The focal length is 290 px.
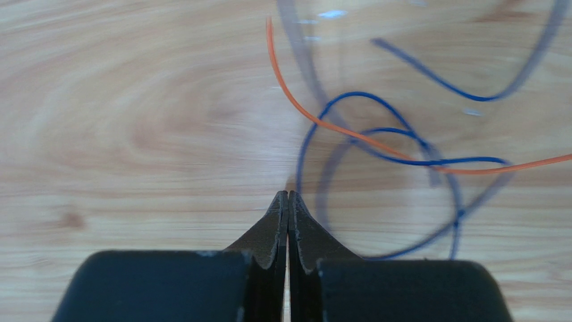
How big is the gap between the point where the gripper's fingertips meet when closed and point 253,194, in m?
0.024

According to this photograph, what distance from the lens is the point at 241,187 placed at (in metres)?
0.162

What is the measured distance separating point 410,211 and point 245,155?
0.092 meters

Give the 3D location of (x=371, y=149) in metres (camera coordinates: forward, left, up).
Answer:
(0.146, -0.041, 0.007)

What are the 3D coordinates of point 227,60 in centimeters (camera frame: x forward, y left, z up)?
(14.7, 3.2, 5.3)

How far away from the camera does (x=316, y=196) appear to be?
0.157 meters

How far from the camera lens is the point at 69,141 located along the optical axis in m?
0.173

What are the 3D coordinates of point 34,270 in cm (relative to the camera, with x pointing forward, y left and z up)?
(20.2, 18.0, -7.5)

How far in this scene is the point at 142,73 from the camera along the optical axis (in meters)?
0.156

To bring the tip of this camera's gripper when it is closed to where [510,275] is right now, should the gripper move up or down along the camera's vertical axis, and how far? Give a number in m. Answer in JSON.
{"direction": "down", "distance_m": 0.040}

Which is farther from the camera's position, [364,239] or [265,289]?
[364,239]

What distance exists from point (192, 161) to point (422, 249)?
13.4cm

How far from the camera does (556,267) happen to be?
14.5cm

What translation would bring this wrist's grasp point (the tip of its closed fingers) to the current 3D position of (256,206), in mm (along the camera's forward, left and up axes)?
(15, 18, -5)

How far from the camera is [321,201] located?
157mm

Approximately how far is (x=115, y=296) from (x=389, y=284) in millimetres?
28

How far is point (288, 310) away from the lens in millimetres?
56

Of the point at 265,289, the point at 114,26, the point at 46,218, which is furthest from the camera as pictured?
the point at 46,218

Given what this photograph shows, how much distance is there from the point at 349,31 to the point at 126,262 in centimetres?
13.5

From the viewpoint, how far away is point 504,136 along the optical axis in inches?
5.33

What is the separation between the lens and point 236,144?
157 mm

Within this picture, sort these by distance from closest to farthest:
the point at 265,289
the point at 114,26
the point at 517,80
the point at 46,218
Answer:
1. the point at 265,289
2. the point at 517,80
3. the point at 114,26
4. the point at 46,218

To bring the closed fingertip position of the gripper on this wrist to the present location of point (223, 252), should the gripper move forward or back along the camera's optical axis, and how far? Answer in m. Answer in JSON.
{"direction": "back", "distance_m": 0.116}

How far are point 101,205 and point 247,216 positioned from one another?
96mm

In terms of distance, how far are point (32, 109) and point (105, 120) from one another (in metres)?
0.049

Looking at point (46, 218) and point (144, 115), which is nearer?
point (144, 115)

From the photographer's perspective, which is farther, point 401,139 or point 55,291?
point 55,291
